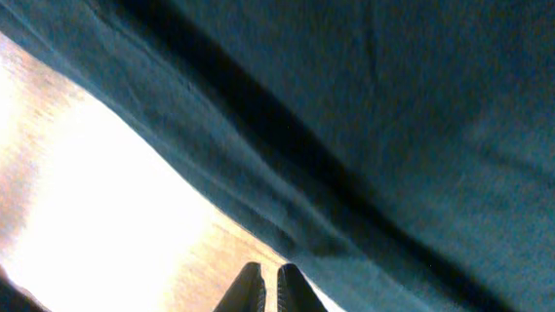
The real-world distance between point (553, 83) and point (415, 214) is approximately 4.2 cm.
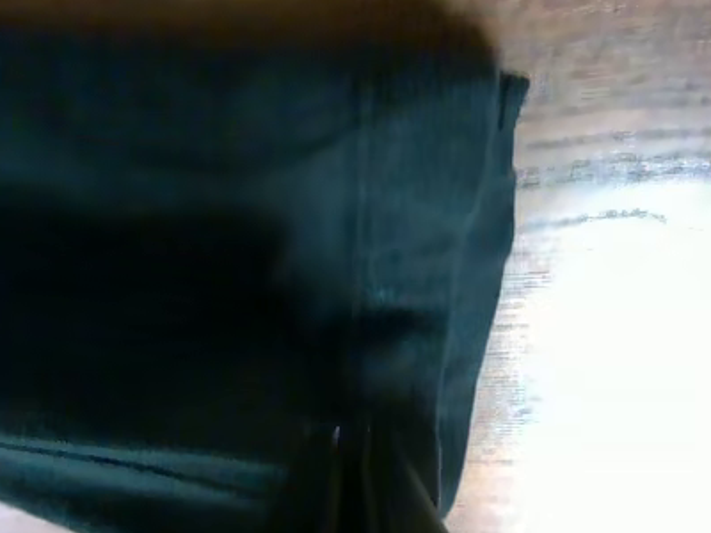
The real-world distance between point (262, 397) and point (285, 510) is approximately 8.5 cm.
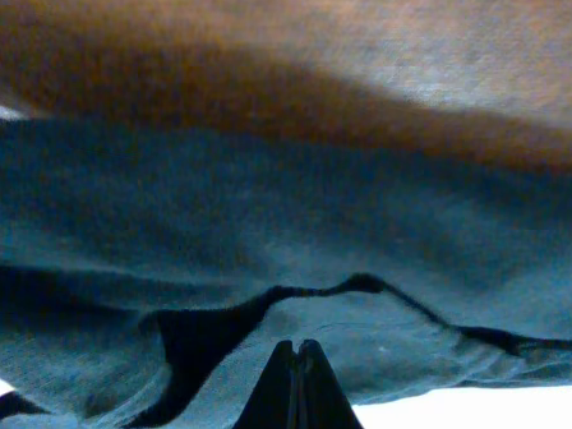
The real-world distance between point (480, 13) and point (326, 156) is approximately 4.8 cm.
